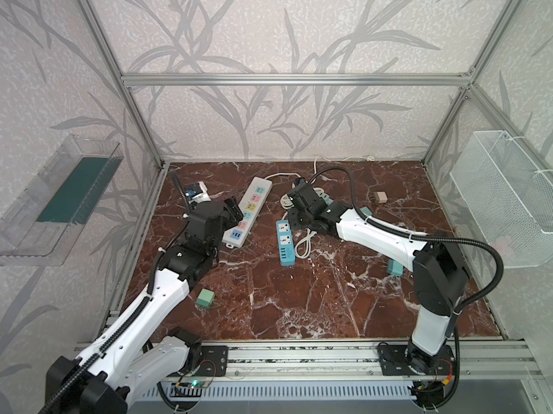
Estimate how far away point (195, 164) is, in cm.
125.9
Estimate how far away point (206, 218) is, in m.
0.553
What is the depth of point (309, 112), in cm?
110.4
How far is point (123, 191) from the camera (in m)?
1.025
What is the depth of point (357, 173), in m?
1.218
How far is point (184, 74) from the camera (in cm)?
97.2
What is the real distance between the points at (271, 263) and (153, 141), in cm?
72.0
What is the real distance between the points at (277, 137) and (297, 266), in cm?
54.8
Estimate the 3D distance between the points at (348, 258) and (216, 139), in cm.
71.9
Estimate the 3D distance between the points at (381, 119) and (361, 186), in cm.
28.1
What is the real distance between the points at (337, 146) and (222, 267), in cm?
69.9
